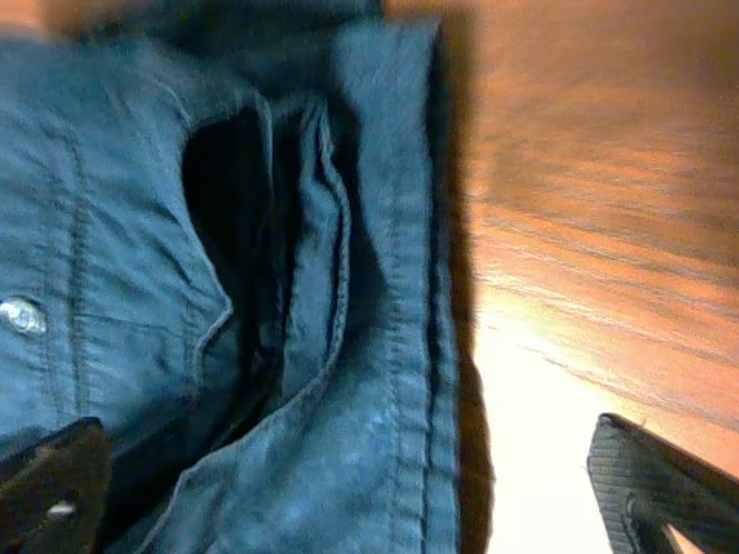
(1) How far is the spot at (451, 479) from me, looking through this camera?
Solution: Around 16.7 centimeters.
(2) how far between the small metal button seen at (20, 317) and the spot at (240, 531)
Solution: Around 13.5 centimeters.
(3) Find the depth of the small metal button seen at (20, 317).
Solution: Around 21.4 centimeters.
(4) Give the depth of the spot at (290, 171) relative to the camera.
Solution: Around 18.1 centimeters.
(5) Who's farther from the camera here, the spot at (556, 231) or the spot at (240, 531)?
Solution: The spot at (240, 531).
